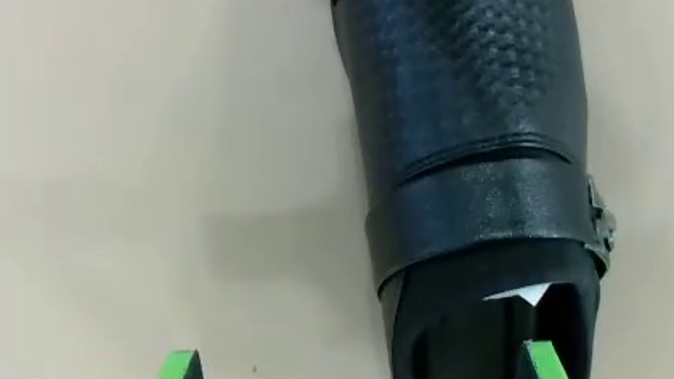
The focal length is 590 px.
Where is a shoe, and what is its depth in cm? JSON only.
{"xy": [490, 230], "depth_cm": 14.2}
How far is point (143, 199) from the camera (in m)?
0.238
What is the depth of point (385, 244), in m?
0.162
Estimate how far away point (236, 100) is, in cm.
22.5
